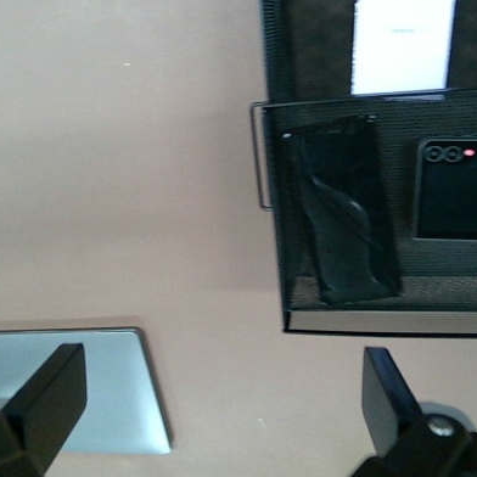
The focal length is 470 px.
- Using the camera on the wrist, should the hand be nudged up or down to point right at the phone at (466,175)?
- Shift up.
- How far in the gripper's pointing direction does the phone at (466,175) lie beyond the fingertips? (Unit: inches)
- 7.6 in ahead.
